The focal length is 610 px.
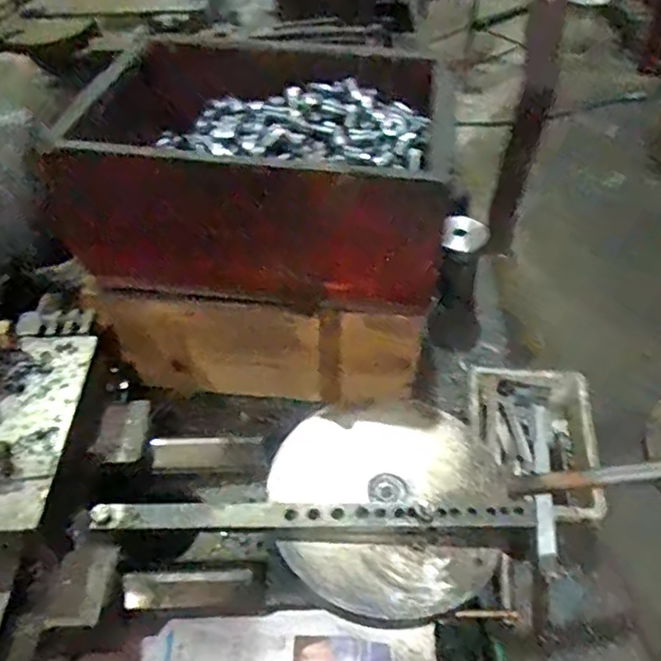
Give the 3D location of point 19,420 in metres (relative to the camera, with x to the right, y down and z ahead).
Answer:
(-0.242, 0.070, 0.474)

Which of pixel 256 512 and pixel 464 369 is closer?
pixel 256 512

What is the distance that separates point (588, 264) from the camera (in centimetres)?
159.4

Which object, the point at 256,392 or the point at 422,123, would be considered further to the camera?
the point at 256,392

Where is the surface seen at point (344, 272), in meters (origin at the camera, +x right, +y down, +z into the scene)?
(0.013, -0.057, 0.595)

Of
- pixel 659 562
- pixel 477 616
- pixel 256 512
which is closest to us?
pixel 256 512

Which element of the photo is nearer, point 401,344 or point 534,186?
point 401,344

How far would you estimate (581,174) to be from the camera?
1.621 metres

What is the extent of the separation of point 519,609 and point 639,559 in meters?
1.034

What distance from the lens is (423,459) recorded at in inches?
20.48

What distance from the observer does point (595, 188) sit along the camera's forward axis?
62.24 inches

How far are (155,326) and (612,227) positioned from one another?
130.3 centimetres

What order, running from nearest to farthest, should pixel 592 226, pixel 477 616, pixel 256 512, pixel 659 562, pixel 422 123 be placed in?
1. pixel 256 512
2. pixel 477 616
3. pixel 422 123
4. pixel 659 562
5. pixel 592 226

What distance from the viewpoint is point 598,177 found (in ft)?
5.246

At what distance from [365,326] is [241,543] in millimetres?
241

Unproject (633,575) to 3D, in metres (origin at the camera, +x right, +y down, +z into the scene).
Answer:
(0.695, 0.563, 1.399)

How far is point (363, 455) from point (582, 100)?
60.56 inches

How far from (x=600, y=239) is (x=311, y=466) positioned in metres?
1.305

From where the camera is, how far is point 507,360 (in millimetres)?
798

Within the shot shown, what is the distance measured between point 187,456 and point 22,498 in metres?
0.143

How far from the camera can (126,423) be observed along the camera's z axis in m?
0.534

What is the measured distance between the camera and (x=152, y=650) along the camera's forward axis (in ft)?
1.683

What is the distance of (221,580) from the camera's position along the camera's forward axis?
460 mm
